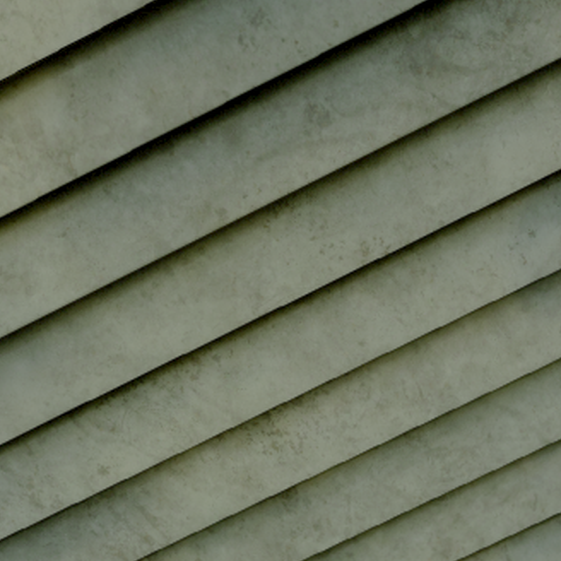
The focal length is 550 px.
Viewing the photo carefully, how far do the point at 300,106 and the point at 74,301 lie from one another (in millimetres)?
701

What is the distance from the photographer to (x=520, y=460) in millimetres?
1700

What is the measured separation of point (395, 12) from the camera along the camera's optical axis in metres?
1.19

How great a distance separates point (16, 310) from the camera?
4.07 ft

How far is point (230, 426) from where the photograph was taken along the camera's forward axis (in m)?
1.46

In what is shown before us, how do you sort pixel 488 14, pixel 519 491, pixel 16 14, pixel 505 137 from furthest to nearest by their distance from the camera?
pixel 519 491 > pixel 505 137 > pixel 488 14 > pixel 16 14

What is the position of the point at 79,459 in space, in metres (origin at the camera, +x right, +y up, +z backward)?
(-0.53, -0.46, -1.41)

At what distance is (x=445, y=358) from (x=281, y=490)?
0.57 meters

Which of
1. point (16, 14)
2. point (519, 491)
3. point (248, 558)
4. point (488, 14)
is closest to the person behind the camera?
point (16, 14)

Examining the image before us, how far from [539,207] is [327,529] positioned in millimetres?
1048

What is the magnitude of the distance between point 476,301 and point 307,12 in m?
0.83

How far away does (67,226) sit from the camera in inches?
47.6

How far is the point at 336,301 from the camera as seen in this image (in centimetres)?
141

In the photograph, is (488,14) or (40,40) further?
(488,14)

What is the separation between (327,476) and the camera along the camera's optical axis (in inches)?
62.5

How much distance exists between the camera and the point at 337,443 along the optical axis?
5.06ft

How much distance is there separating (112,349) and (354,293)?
0.62 m

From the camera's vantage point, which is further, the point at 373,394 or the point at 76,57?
the point at 373,394

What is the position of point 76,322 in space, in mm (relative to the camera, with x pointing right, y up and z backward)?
(-501, -100, -1290)

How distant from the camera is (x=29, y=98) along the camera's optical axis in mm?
1105

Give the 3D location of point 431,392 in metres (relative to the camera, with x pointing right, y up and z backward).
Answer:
(0.40, -0.30, -1.55)

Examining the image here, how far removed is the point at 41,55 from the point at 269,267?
27.3 inches
